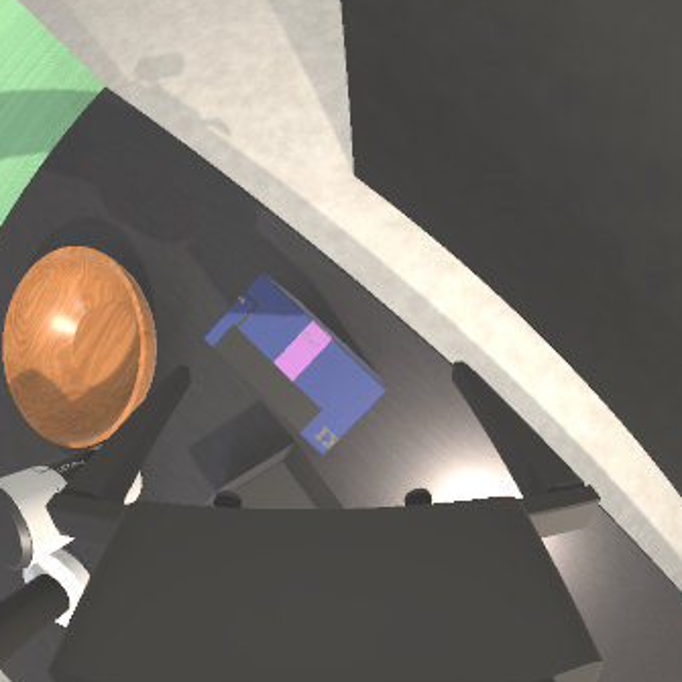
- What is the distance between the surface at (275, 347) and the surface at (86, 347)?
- 7.9 in
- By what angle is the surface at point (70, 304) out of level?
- 43°
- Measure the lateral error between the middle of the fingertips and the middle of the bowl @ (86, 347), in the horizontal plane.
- 7.2 in
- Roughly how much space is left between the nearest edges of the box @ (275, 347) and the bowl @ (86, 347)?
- 2.2 in
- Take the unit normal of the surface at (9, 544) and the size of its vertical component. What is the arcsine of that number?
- 90°
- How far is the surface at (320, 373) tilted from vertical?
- 90°
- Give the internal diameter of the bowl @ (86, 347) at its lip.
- 5.1 in
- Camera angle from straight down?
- 3°
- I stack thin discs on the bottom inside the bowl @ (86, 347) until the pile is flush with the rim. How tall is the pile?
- 2.0 in
